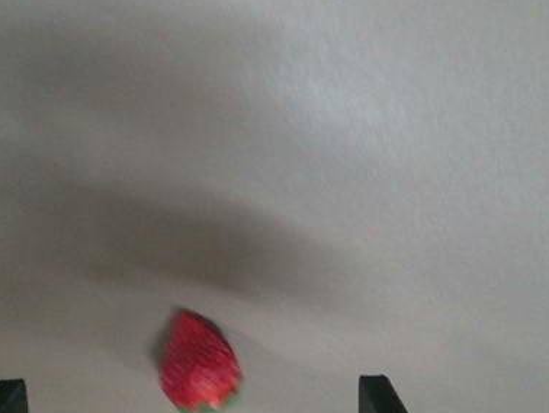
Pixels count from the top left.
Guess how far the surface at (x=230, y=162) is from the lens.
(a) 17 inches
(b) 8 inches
b

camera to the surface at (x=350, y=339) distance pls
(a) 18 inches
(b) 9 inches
b

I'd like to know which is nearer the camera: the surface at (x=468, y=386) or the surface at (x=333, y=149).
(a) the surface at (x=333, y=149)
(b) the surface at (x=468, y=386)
a

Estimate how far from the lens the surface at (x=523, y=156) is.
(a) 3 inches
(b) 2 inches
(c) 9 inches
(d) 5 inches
c

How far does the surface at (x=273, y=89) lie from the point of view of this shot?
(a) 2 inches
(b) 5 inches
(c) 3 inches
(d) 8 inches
d

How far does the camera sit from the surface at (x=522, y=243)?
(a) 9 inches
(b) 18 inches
a

